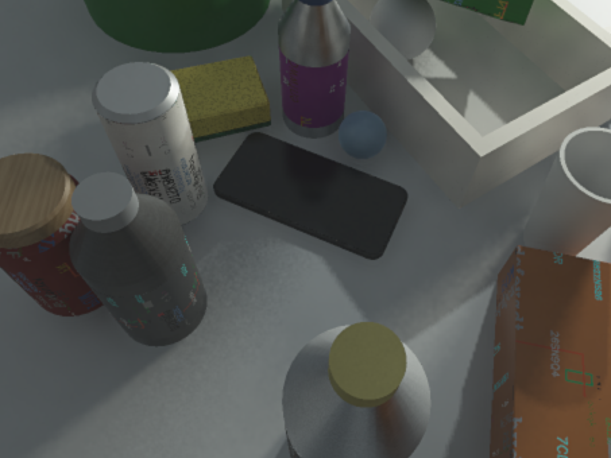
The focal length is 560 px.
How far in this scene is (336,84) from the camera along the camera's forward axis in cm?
45.8

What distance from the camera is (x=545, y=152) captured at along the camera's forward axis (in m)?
0.487

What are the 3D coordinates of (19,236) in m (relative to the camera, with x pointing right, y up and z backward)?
(-0.157, -0.003, -0.328)

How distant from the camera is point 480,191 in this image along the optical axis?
18.44 inches

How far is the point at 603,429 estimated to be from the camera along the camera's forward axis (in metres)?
0.330

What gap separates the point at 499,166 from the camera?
1.460 feet

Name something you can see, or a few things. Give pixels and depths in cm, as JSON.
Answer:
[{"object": "can", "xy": [151, 135], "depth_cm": 36.3}, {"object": "ball", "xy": [362, 135], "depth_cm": 46.3}]

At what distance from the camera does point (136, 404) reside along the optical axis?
396mm

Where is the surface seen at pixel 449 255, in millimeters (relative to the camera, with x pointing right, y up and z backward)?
(119, -21, -449)

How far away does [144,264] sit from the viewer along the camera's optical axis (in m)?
0.324

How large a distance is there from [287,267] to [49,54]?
1.082ft

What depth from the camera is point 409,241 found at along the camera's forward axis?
455 mm
